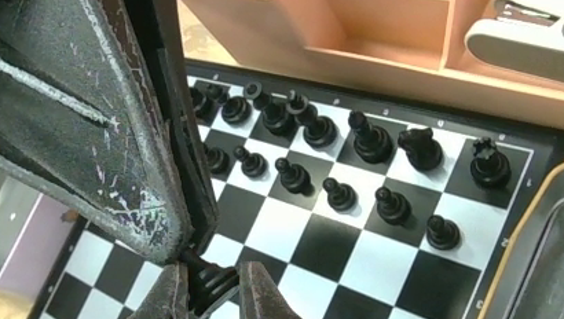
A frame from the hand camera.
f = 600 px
Q: What's the z-distance of point x=3, y=87 from the camera? Use cm. Roughly is fine. Tell me briefly.
A: Somewhere near 15cm.
Q: Who's farther from the camera here, point x=403, y=303 or point x=18, y=288? Tell me briefly.
A: Point x=18, y=288 is the more distant one.
Q: What's the depth of point x=546, y=256 in this frame? Use cm. Roughly is fine. Tell me briefly.
A: Estimated at 29cm.
Q: Quick one: point x=501, y=234 or point x=44, y=261, which is farther out from the camera? Tell me briefly.
A: Point x=44, y=261 is further.
Q: How far apart are point x=491, y=10 and point x=3, y=87 in real space, point to point? Use cm. Roughly is fine. Tell me briefly.
A: approx 25cm
Q: Tell me the distance between the camera and point x=491, y=10. Use cm. Roughly is fine. Tell me briefly.
A: The depth is 32cm.
Q: Calculate the distance from point x=44, y=261 to point x=546, y=256. Use cm. Roughly is fine. Tell me briefly.
A: Just about 31cm.
